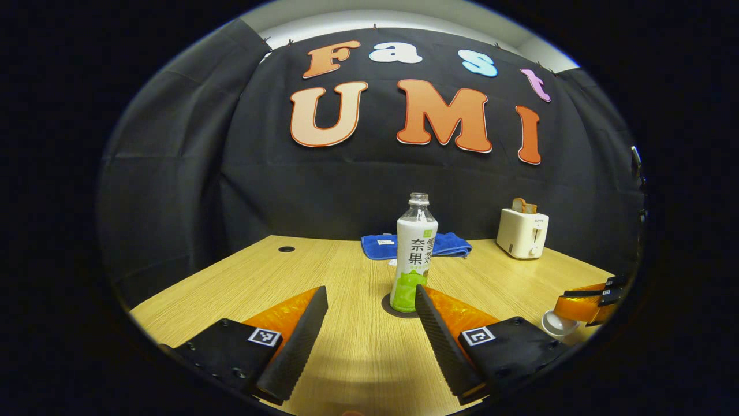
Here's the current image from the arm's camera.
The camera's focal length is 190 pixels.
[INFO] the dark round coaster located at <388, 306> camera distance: 12.0 in
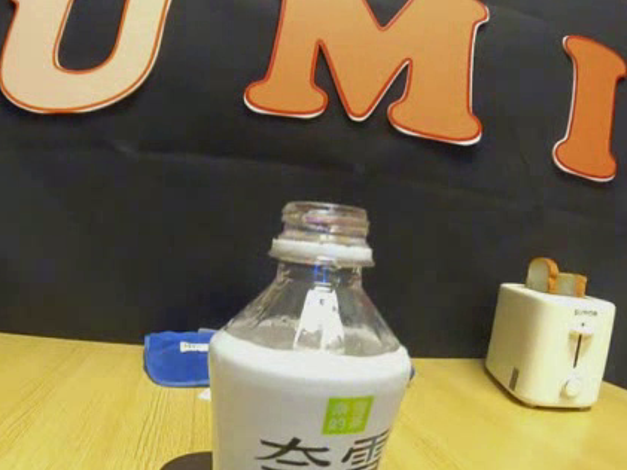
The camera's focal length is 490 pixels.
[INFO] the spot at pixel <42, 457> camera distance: 12.3 in
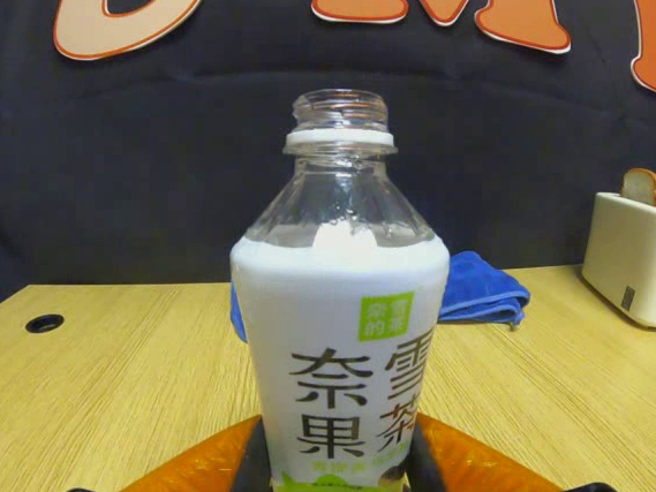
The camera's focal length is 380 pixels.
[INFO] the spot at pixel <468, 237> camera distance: 21.3 in
